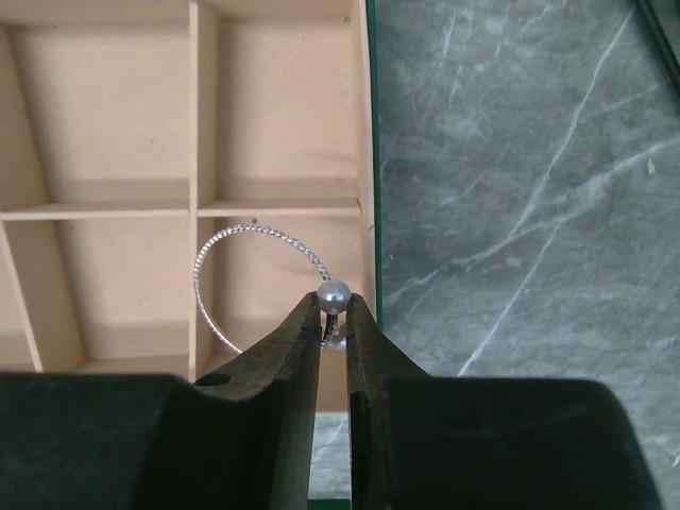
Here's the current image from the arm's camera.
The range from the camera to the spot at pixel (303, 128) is 7.9 inches.
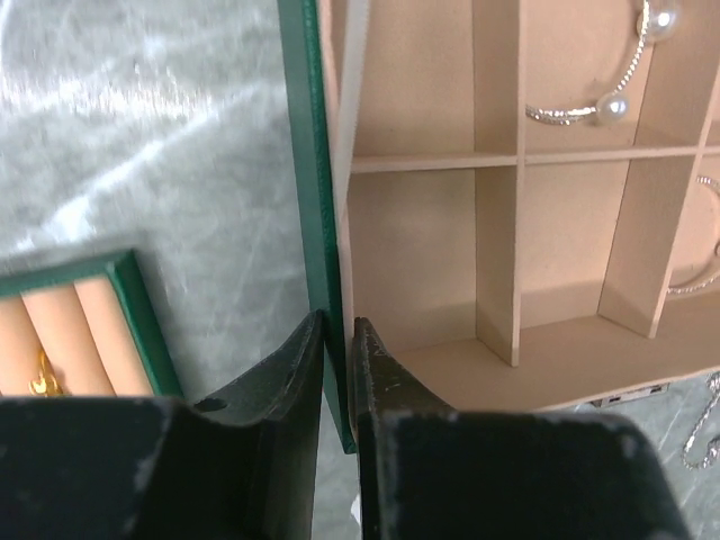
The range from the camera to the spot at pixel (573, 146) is 7.5 inches.
